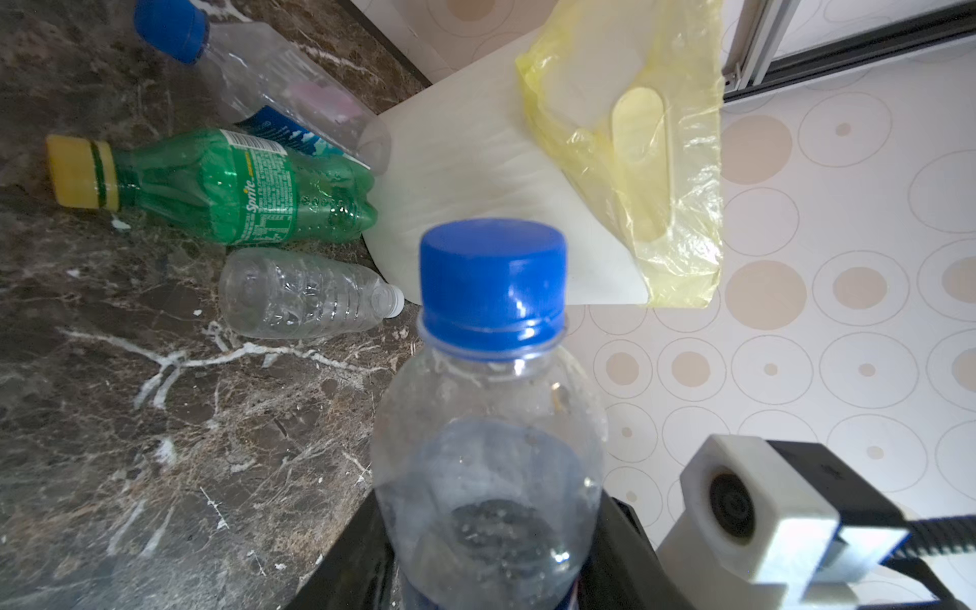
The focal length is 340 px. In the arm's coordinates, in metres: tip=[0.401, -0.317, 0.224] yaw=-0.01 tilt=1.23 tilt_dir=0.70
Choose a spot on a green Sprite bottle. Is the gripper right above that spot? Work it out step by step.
Green Sprite bottle: pixel (238, 184)
Spot straight below the gripper: (119, 443)
Offset right in the picture ~ 0.009 m
Offset up in the picture ~ 0.131 m
Picture right, in the arm's axes = (cos(yaw), sin(yaw)) = (cos(-0.01), sin(-0.01)) = (1.000, -0.010)
Picture up, in the arm's axes = (-sin(yaw), cos(yaw)) = (0.010, 1.000)
Move = offset right * picture right + offset up * picture up = 0.009 * (1.000, -0.010) + 0.131 * (0.010, 1.000) = (0.010, 0.131) m
Goal = tip + move = (0.401, -0.317) + (0.010, 0.131) = (0.411, -0.186) m
Length of the move = sqrt(0.010**2 + 0.131**2) = 0.131 m
Lined up (within 0.02 m)? 0.131 >= 0.02, so no
